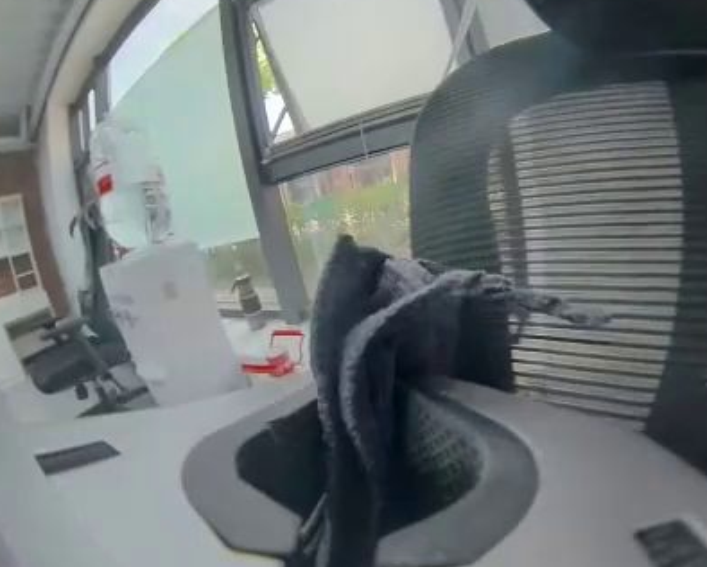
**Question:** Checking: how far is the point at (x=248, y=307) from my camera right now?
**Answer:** The distance from the camera to the point at (x=248, y=307) is 130.3cm.

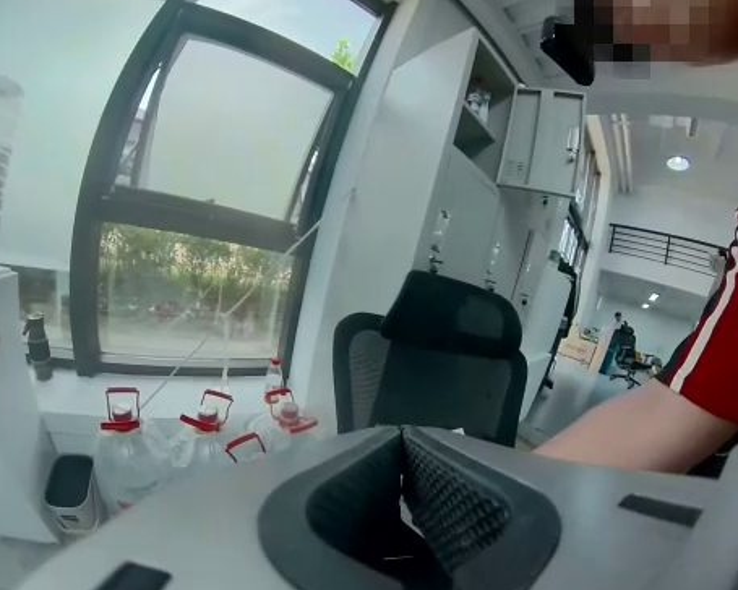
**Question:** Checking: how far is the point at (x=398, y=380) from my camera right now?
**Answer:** The distance from the camera to the point at (x=398, y=380) is 57.8cm.

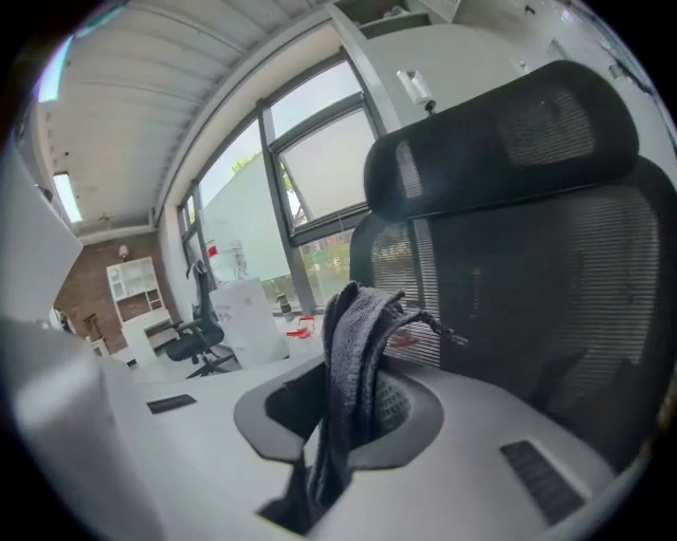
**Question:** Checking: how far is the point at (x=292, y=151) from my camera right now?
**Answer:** The distance from the camera to the point at (x=292, y=151) is 119.8cm.

